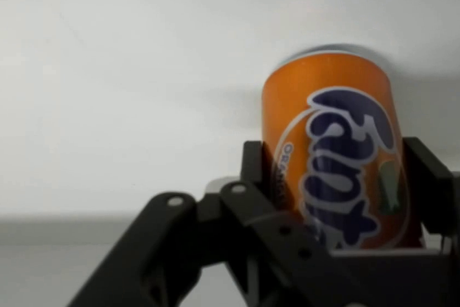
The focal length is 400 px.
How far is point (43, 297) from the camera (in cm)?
38.0
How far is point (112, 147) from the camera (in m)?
0.248
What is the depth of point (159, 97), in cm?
20.4
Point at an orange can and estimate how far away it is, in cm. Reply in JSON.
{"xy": [325, 73], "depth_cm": 15.4}
